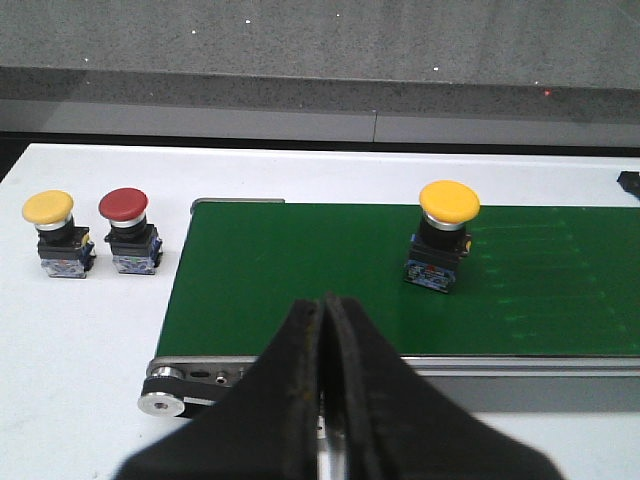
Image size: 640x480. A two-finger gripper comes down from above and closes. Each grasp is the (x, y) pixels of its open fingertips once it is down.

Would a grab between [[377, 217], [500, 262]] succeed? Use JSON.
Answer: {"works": true}

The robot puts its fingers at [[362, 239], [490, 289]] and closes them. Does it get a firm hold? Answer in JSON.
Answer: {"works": false, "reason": "misses"}

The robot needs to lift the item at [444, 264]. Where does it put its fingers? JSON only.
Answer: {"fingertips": [[389, 217], [485, 259]]}

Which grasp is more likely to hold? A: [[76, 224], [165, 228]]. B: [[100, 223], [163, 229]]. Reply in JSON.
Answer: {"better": "B", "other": "blocked"}

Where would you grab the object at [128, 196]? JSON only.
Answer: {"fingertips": [[96, 226], [164, 230]]}

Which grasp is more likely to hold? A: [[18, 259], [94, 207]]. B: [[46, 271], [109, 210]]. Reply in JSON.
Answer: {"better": "A", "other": "slips"}

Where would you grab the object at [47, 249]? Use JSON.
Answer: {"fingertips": [[19, 245], [95, 218]]}

